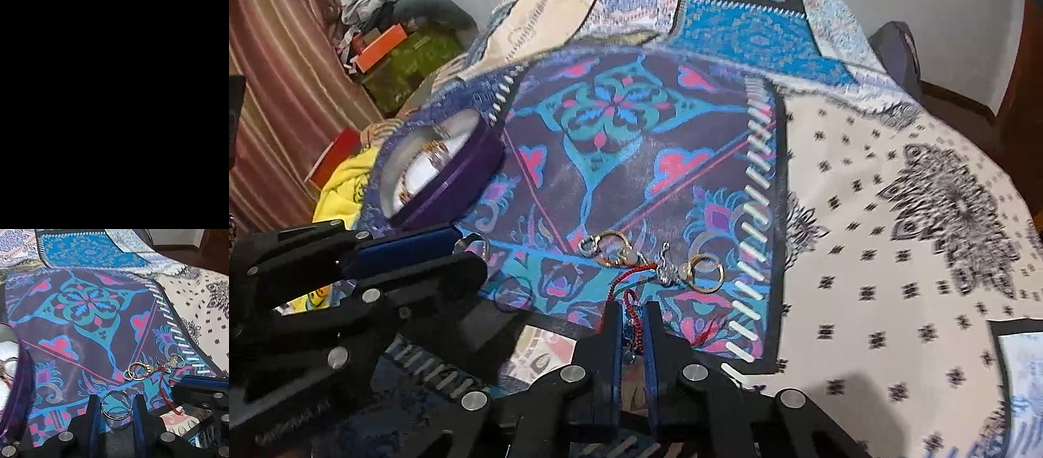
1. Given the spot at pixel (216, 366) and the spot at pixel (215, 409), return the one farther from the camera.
The spot at pixel (216, 366)
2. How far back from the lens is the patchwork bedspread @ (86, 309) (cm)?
Approx. 19.9 centimeters
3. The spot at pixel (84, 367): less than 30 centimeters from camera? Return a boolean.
True
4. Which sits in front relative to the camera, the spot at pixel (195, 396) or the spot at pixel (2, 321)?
The spot at pixel (195, 396)
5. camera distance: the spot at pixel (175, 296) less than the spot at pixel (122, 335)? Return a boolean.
False
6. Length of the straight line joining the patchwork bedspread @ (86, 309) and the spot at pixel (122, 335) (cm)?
Approx. 4.7 centimeters
